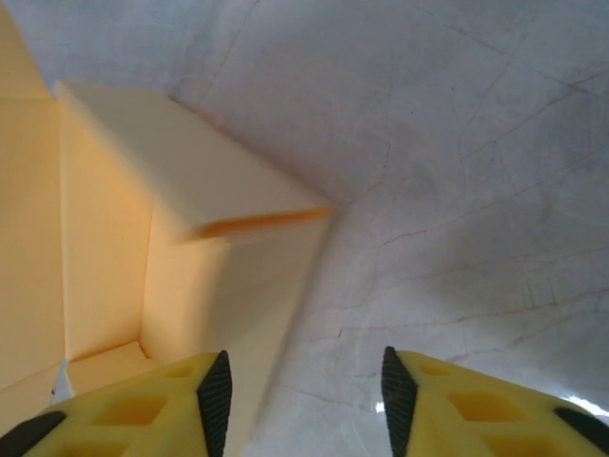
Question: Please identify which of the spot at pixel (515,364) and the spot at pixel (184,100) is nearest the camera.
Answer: The spot at pixel (515,364).

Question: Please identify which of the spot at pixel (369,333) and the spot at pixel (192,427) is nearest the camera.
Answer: The spot at pixel (192,427).

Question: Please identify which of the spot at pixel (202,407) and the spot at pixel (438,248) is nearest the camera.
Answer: The spot at pixel (202,407).

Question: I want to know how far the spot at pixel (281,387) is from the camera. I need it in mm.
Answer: Approximately 157 millimeters.

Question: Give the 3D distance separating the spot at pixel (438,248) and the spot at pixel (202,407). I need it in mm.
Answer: Approximately 71 millimeters.

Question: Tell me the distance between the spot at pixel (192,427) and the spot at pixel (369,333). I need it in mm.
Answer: Approximately 72 millimeters.

